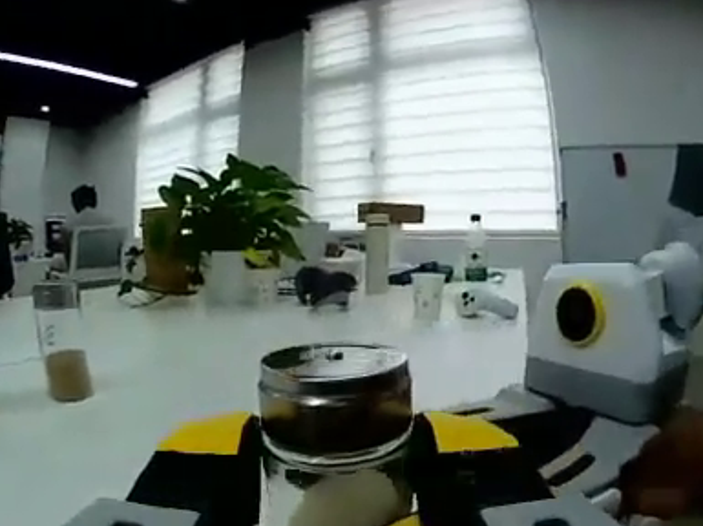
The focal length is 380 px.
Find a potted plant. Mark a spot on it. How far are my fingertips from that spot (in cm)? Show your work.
Where the fingertips would meet: pixel (333, 395), depth ≈ 12.4 cm
Potted plant: pixel (241, 212), depth ≈ 85.9 cm
Ahead = object depth - fingertip depth = 85.9 - 12.4 = 73.5 cm
Right of the fingertips ≈ -22.5 cm
Down from the fingertips ≈ -13.0 cm
Straight-line distance = √(ahead² + right² + down²) = √(73.5² + (-22.5)² + (-13.0)²) = 78.0 cm
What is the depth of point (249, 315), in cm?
78.4
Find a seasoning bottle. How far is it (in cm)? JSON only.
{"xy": [55, 296], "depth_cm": 29.5}
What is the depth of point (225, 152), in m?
3.13
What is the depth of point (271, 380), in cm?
9.7
